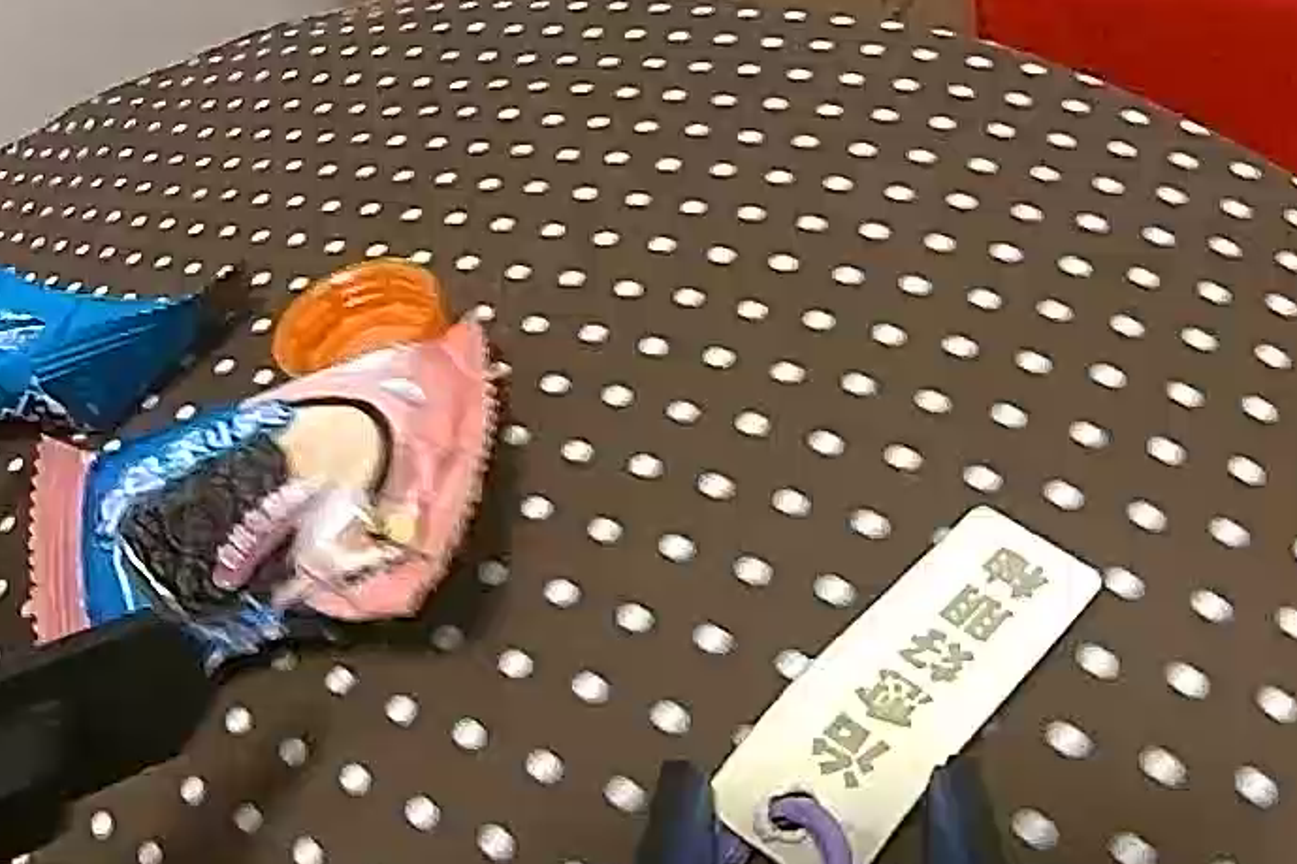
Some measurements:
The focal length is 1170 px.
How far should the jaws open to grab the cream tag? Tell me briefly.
The span of the cream tag from edge to edge is 2.1 centimeters.
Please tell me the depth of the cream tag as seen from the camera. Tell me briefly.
Looking through the camera, the cream tag is about 14.1 centimeters away.
